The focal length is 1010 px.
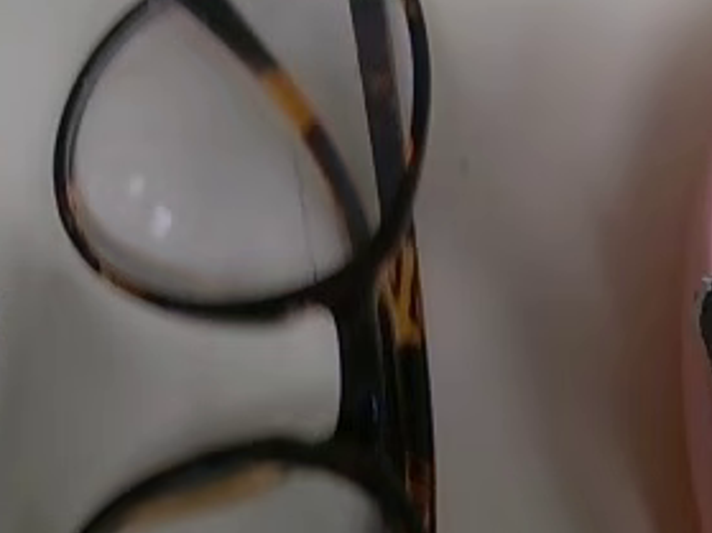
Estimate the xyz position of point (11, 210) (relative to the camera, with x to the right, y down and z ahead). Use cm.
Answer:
(-4.3, -0.7, 12.3)

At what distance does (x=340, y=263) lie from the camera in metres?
0.14

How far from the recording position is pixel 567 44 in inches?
6.14

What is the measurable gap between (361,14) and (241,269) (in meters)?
0.04

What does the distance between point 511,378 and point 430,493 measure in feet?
0.06

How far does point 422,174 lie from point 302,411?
0.04 meters

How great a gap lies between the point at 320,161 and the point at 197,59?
0.02 m

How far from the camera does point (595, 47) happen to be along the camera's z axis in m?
0.16

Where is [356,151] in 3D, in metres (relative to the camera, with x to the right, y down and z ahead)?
(0.000, -0.016, 0.140)

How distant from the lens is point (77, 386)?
0.12 meters

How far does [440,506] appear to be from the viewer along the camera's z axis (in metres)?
0.13

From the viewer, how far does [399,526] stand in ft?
0.42

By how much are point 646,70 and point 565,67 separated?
0.044 feet

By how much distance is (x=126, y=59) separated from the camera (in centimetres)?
13.4

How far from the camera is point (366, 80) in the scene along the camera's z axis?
144mm

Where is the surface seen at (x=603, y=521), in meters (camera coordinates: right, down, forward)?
(0.031, 0.032, 0.133)

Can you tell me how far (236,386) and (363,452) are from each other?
1.8 centimetres

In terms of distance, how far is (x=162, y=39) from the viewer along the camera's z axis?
137 millimetres
